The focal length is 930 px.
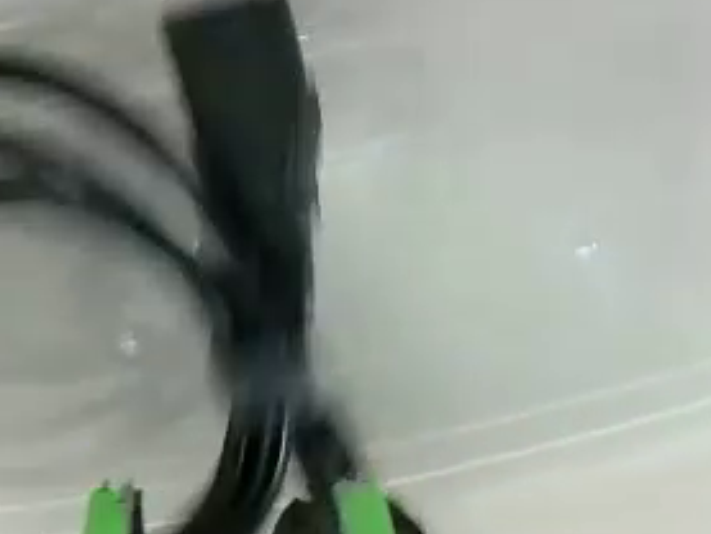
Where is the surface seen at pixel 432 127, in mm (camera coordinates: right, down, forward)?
(18, -32, 210)

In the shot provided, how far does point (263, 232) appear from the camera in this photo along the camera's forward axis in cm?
18.9

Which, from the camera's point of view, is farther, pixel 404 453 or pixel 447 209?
pixel 404 453

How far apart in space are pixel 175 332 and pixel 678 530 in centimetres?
15.3

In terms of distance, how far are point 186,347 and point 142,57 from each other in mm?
73

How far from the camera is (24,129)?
18.8 cm

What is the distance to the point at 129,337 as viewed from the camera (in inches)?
8.62

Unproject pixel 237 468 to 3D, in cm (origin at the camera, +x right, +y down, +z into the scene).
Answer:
(-2.6, 4.5, 20.2)

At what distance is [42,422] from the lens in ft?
0.747

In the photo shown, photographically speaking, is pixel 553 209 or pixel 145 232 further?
pixel 553 209

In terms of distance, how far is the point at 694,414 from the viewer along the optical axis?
0.262 m

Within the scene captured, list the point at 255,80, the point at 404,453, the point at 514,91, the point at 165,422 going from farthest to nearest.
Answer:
the point at 404,453, the point at 165,422, the point at 514,91, the point at 255,80

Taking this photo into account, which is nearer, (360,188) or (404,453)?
(360,188)

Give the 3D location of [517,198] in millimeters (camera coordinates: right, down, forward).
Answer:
(39, -16, 222)

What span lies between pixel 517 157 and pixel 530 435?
84 mm

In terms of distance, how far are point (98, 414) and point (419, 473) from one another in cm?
9.2

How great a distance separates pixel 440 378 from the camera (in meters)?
0.244

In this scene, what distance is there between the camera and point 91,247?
205mm

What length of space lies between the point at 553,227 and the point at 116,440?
124mm

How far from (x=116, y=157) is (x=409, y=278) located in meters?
0.077

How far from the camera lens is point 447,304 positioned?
23.4 cm

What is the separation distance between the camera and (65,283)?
20.8 cm

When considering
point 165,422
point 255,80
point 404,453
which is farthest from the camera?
point 404,453
